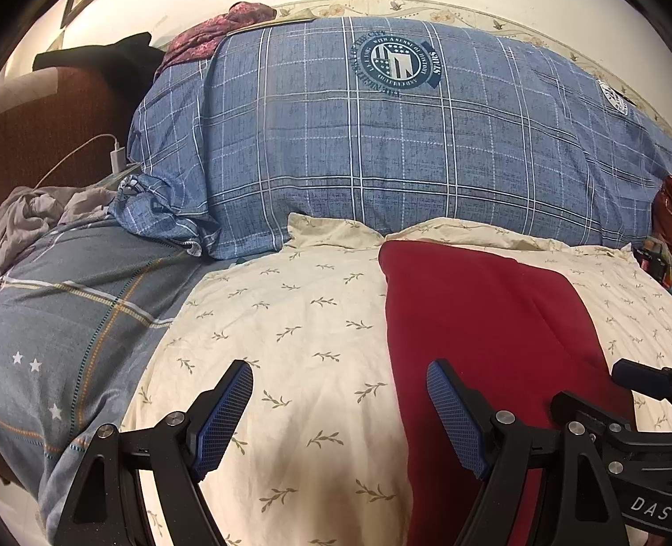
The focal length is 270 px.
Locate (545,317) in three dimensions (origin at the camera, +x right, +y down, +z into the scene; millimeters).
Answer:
(165, 32, 166)

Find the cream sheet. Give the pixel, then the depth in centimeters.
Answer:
(292,324), 25.7 centimeters

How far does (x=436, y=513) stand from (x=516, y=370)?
0.318ft

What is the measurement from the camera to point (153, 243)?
355 mm

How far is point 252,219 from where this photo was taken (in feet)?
1.415

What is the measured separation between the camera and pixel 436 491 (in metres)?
0.091

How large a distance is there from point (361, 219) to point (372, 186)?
0.176 ft

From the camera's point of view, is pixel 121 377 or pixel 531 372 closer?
pixel 531 372

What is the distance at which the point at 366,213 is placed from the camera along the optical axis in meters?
0.413

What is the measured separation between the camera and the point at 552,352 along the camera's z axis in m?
0.140

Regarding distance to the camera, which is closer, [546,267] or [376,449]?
[376,449]

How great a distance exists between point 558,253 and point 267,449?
19.29 inches

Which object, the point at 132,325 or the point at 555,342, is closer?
the point at 555,342

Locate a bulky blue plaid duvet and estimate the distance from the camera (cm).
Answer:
(381,155), 38.6 cm

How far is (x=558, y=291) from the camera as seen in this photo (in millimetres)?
182

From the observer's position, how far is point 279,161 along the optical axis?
0.390 meters

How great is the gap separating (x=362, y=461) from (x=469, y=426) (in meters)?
0.103

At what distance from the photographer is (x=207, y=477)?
12.8 centimetres

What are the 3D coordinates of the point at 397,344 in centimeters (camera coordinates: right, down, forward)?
(4.0, 4.7, 17.1)
